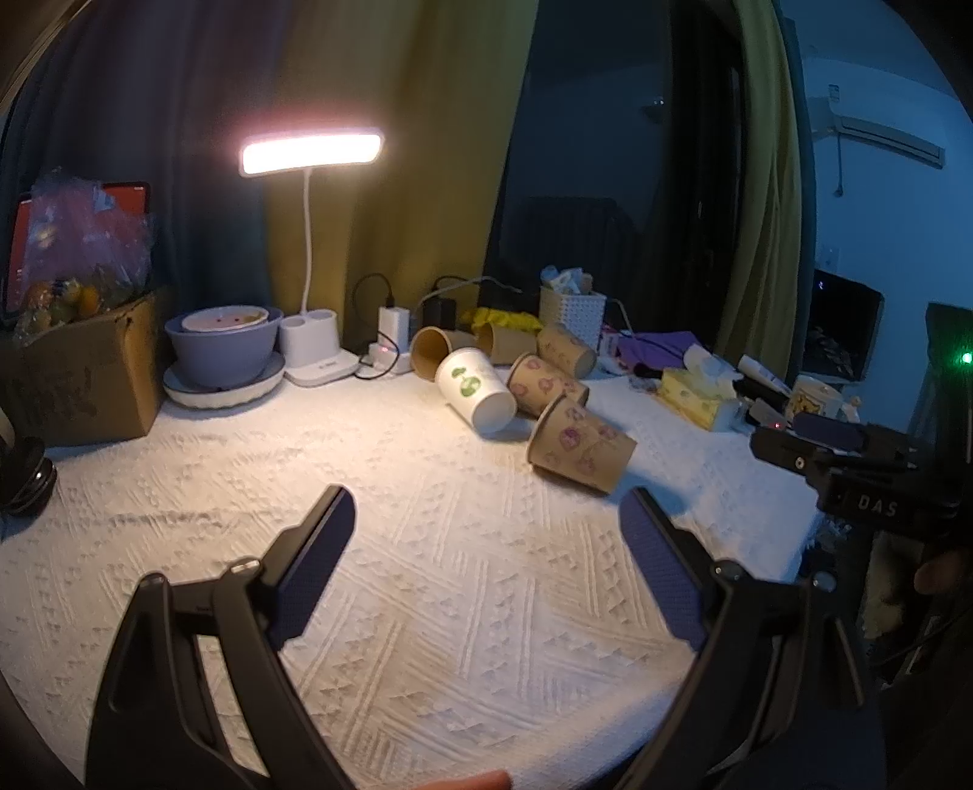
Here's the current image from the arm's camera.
Question: If the wrist turned the camera away from the desk lamp at (315,358), would it be turning right or left?
Answer: right

Question: If a spotlight crossed the photo starting at the left edge, would it light the lilac bowl at (218,360) before or after lighting the centre?
Answer: before

